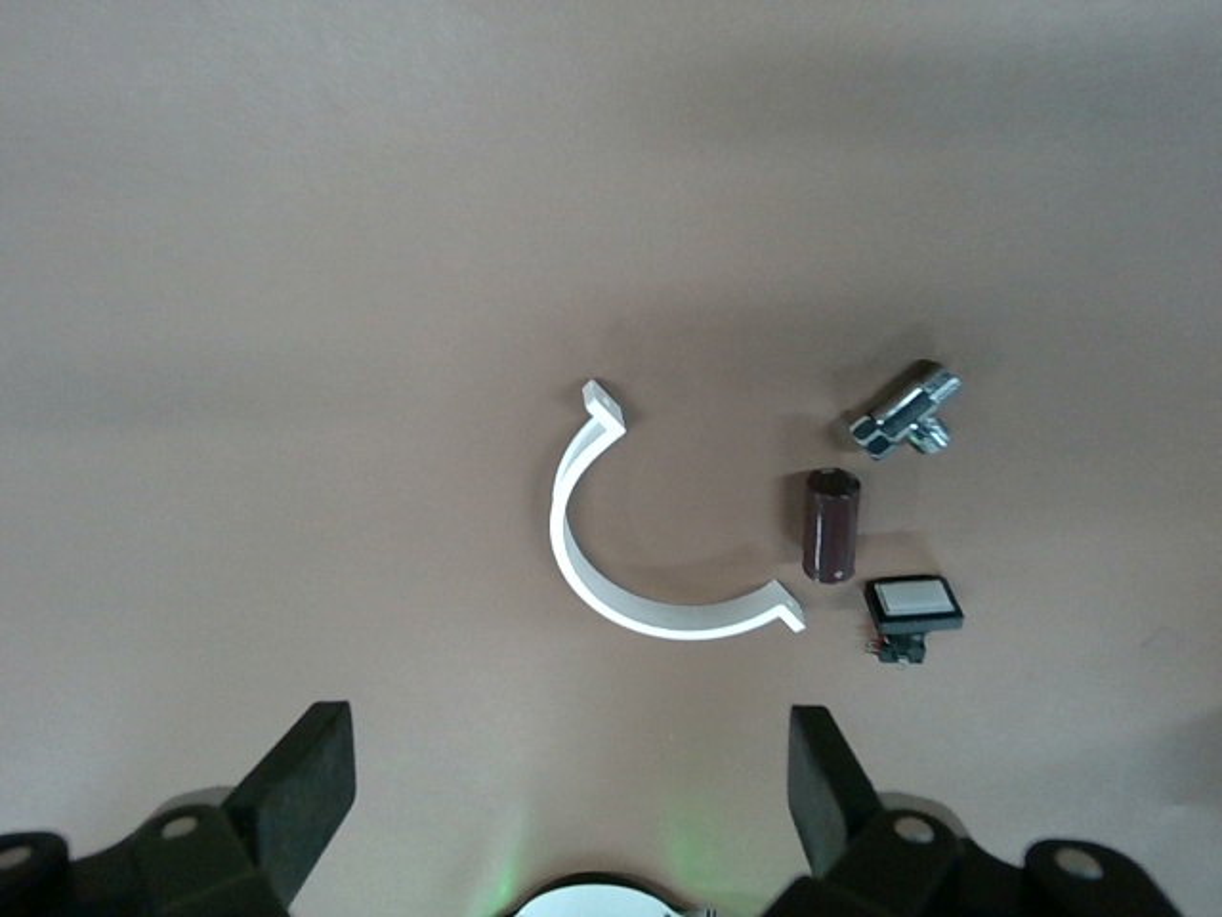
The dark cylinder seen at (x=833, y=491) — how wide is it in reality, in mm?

28 mm

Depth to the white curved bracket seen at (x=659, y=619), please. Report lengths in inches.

17.9 in

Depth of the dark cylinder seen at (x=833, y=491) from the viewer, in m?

0.402 m

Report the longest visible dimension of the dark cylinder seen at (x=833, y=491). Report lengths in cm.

6.5 cm

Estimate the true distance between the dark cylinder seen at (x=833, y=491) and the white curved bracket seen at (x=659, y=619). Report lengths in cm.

13.2 cm

